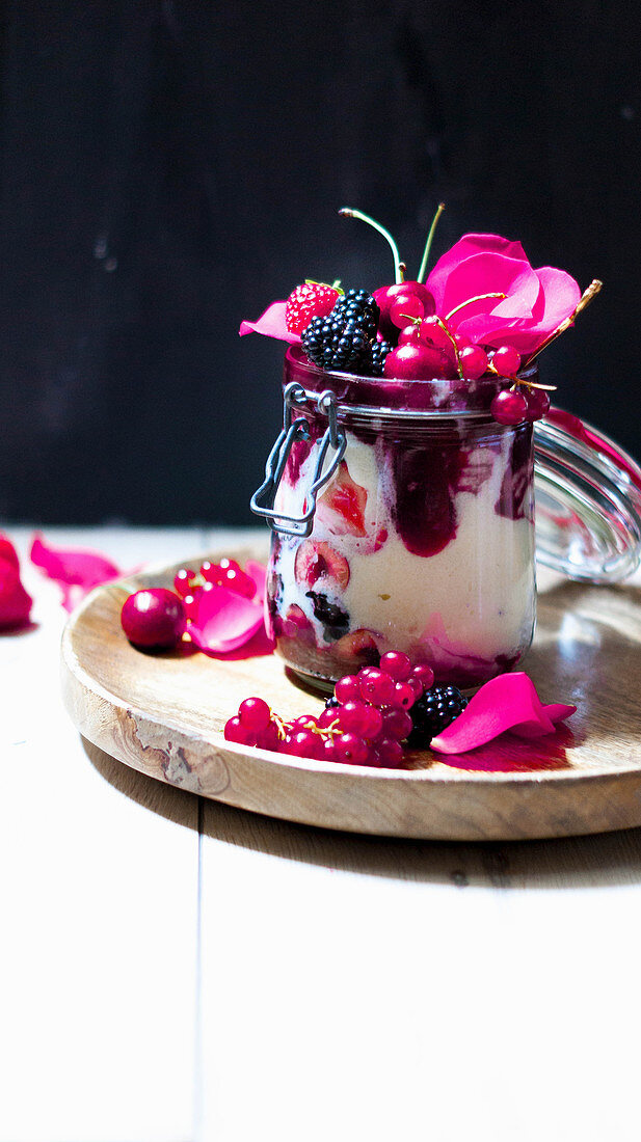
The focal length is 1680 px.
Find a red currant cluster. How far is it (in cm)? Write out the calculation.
Pixel: (344, 717)
Edges: (228, 740), (431, 685)
Span in pixels = √((431 − 228)² + (740 − 685)²) = 210 px
True span ≈ 6.9 cm
Distance from the camera = focal length × true span / span in pixels = 1680 × 6.9 / 210 = 55.2 cm
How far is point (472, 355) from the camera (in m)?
0.56
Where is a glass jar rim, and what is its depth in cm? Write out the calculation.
Pixel: (399, 390)
Edges: (287, 381), (534, 379)
Span in pixels = √((534 − 287)² + (381 − 379)²) = 247 px
True span ≈ 8.2 cm
Distance from the camera = focal length × true span / span in pixels = 1680 × 8.2 / 247 = 55.8 cm
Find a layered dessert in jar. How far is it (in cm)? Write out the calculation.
Pixel: (412, 465)
Edges: (375, 663), (468, 236)
Span in pixels = √((468 − 375)² + (663 − 236)²) = 437 px
True span ≈ 15.0 cm
Distance from the camera = focal length × true span / span in pixels = 1680 × 15.0 / 437 = 57.7 cm
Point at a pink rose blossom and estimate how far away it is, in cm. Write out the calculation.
Pixel: (506, 277)
Edges: (432, 270), (568, 317)
Span in pixels = √((568 − 432)² + (317 − 270)²) = 144 px
True span ≈ 5.1 cm
Distance from the camera = focal length × true span / span in pixels = 1680 × 5.1 / 144 = 59.5 cm
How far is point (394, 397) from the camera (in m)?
0.56
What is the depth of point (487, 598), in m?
0.58
